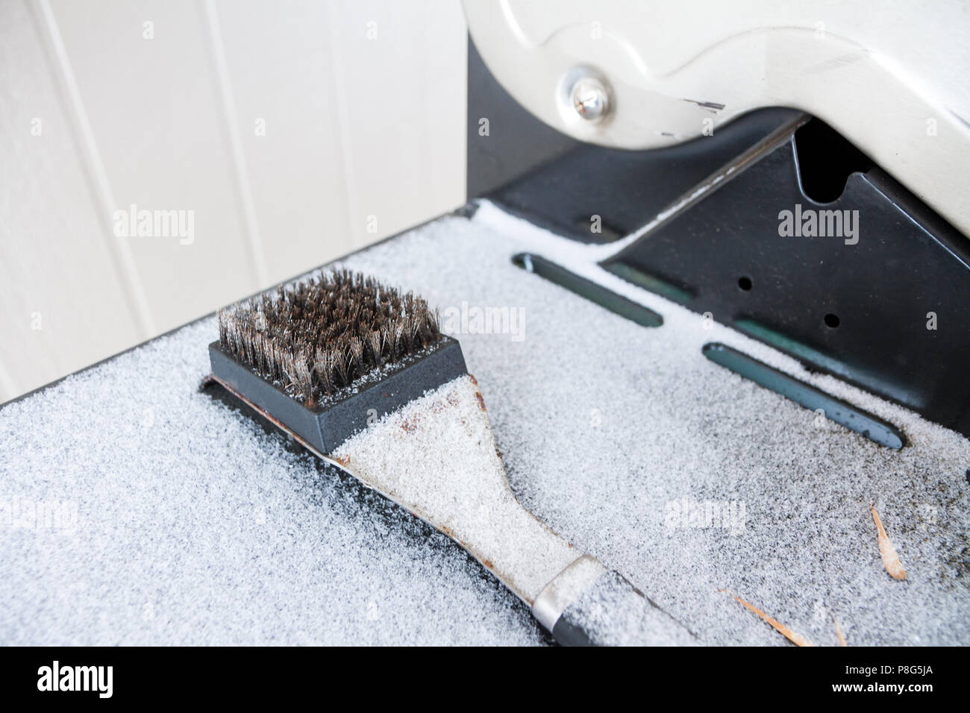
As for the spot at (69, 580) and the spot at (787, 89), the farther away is the spot at (787, 89).
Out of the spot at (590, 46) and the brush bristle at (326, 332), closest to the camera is the brush bristle at (326, 332).
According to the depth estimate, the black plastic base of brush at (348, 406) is 0.29 m from the camera.
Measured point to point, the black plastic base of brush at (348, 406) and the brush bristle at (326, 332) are 0.03 m apart.
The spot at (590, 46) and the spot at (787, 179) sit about 0.10 m from each other.
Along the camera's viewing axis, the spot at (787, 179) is 0.33 m out.
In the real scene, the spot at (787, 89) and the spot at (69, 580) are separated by 0.29 m, point to point.
